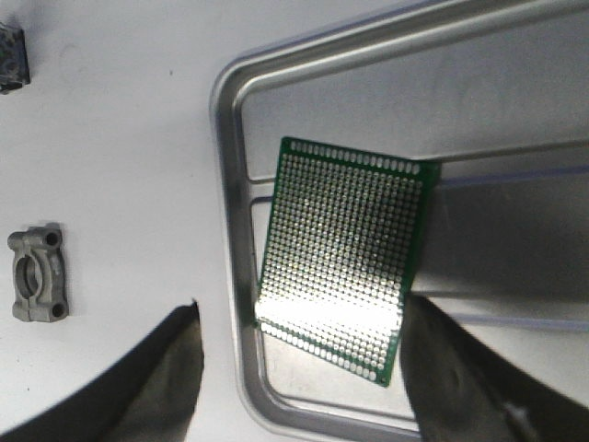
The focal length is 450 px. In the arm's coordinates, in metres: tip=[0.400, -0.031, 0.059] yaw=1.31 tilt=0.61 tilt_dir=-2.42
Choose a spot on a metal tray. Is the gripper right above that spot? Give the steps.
Metal tray: pixel (473, 87)
Where the gripper would land: (375, 295)
Gap right in the picture ≈ 0.034 m
Gap up in the picture ≈ 0.067 m
Picture right, in the arm's axes = (cos(yaw), sin(yaw)) = (cos(1.31), sin(1.31)) = (0.258, 0.966)
Picture up, in the arm's axes = (-sin(yaw), cos(yaw)) = (-0.966, 0.258)
Move = gap right * picture right + gap up * picture up = 0.034 * (0.258, 0.966) + 0.067 * (-0.966, 0.258) = (-0.056, 0.050) m
Goal = tip + move = (0.400, -0.031) + (-0.056, 0.050) = (0.344, 0.019) m
Distance to move = sqrt((-0.056)^2 + 0.050^2) = 0.075 m
Lined up (within 0.02 m)? 0.075 >= 0.02, so no
